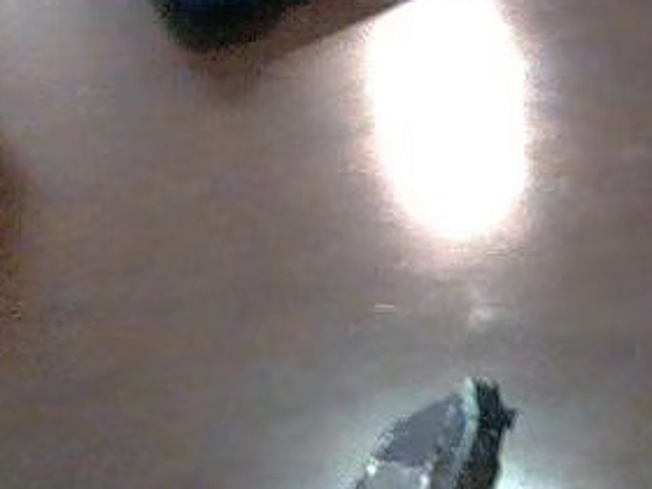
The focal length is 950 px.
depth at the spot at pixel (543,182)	23.0 centimetres.
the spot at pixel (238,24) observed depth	33.4 centimetres.
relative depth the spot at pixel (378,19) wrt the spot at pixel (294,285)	9.3 centimetres.
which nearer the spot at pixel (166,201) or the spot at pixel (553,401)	The spot at pixel (553,401).
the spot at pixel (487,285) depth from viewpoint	20.9 centimetres.
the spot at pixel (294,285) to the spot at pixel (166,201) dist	5.5 centimetres.
